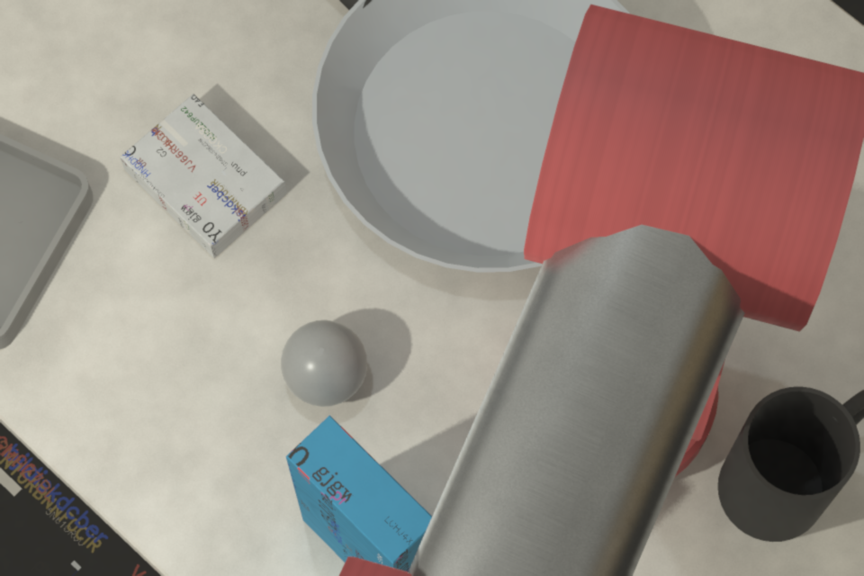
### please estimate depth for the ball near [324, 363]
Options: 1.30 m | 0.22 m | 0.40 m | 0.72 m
1.30 m

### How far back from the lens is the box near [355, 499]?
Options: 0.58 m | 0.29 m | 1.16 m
1.16 m

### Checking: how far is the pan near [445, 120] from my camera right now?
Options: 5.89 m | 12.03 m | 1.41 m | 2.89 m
1.41 m

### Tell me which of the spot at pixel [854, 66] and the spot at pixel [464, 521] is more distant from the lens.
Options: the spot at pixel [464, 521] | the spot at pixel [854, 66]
the spot at pixel [854, 66]

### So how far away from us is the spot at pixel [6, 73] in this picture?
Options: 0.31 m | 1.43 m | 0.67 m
1.43 m

